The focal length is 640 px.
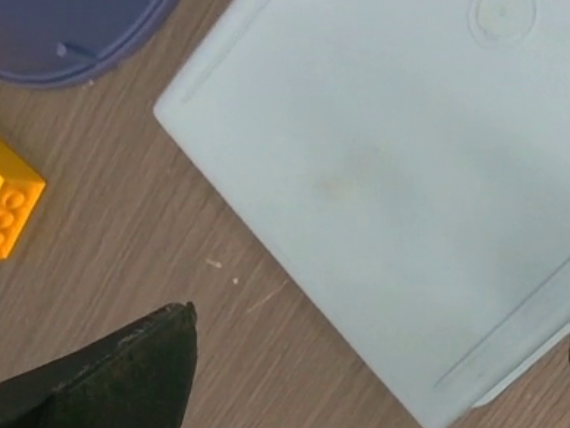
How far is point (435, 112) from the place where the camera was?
238 mm

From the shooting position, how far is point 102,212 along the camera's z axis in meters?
0.425

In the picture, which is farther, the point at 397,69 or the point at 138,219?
the point at 138,219

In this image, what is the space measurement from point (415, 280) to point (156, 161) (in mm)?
215

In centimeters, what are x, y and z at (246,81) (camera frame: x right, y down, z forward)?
(-1.5, -5.6, 27.7)

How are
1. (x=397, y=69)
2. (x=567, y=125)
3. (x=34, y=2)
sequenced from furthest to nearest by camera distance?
(x=34, y=2), (x=397, y=69), (x=567, y=125)

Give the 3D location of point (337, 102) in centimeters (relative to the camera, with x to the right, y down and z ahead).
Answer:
(2.2, -4.5, 25.8)

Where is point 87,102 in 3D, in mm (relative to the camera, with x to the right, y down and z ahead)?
(-122, -70, 431)

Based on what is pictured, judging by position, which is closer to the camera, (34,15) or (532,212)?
(532,212)

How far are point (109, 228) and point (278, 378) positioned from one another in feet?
0.480

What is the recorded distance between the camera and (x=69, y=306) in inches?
17.17

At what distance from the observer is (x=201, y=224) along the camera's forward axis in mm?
388

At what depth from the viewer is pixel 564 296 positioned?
0.213 m

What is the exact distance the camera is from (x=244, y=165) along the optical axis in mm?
277

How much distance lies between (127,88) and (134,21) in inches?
1.62

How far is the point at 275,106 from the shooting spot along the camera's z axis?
0.271 m

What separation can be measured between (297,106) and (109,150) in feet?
0.635

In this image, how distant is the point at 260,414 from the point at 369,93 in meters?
0.206

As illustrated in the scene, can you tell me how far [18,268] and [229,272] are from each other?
0.544 feet

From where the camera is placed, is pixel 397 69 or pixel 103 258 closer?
pixel 397 69

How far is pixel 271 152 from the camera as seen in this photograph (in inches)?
10.66

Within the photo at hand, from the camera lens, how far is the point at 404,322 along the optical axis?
241 millimetres

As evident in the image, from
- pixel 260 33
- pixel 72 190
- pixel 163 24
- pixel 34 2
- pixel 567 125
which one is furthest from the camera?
pixel 72 190
